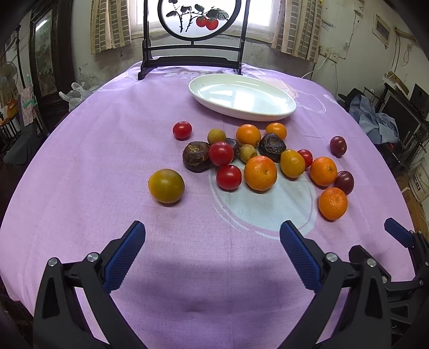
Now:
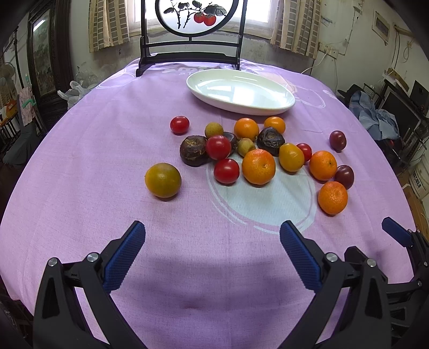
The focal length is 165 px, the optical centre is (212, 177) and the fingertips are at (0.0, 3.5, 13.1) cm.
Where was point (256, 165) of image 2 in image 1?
[258, 172]
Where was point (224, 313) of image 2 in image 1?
[226, 316]
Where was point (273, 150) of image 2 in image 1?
[274, 156]
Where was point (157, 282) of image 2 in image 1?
[160, 286]
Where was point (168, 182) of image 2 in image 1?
[172, 188]
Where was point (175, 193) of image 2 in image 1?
[178, 198]
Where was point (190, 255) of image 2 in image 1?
[193, 260]
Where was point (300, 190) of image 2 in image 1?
[301, 195]
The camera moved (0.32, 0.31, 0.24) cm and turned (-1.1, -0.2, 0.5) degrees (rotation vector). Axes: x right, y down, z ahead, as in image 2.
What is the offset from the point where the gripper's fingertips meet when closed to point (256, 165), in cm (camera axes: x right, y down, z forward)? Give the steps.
In image 1: (258, 172)
Lens distortion: small
Without the rotation = (258, 172) rotated by (1.1, 0.2, -0.5) degrees = (259, 168)
Shift in x = 259 - 256 = 3 px, too small to triangulate
Estimated depth ≈ 18.6 cm
Right of the camera ≈ 5.2 cm
Down from the camera ≈ -1.3 cm
Offset = (right, down, depth) - fingertips = (5.2, -1.3, 18.6) - (0.0, 3.5, 13.1) = (5.2, -4.8, 5.5) cm
Between the fingers? no
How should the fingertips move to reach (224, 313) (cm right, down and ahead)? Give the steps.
In image 1: (226, 316)
Lens distortion: too large to triangulate
Estimated depth ≈ 11.1 cm
Right of the camera ≈ 1.2 cm
Down from the camera ≈ 12.2 cm
Offset = (right, down, depth) - fingertips = (1.2, 12.2, 11.1) - (0.0, 3.5, 13.1) = (1.2, 8.7, -2.0) cm
Between the fingers? no
